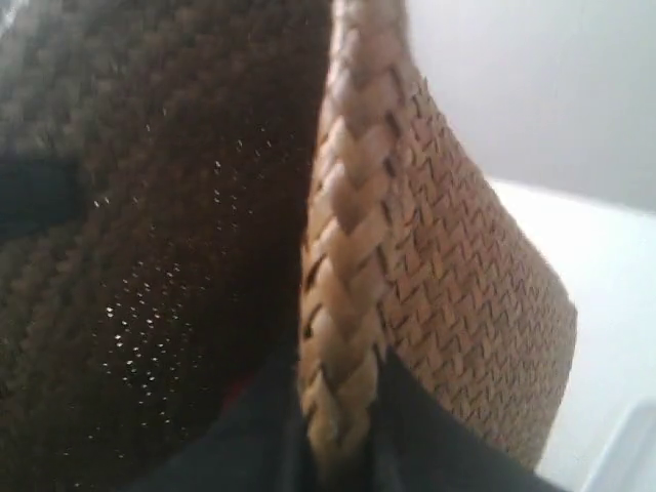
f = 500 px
Of the tray at (638,451) and the surface at (599,31), the more distant from the viewpoint is the surface at (599,31).
Of the surface at (468,44) and the surface at (645,65), the more distant from the viewpoint is the surface at (468,44).
Of the surface at (561,465) and the surface at (590,323), the more distant from the viewpoint is the surface at (590,323).
Along the camera's viewing axis, the surface at (474,108) is 88.4 cm out.
The camera is separated from the surface at (469,19) by 81.6 cm.
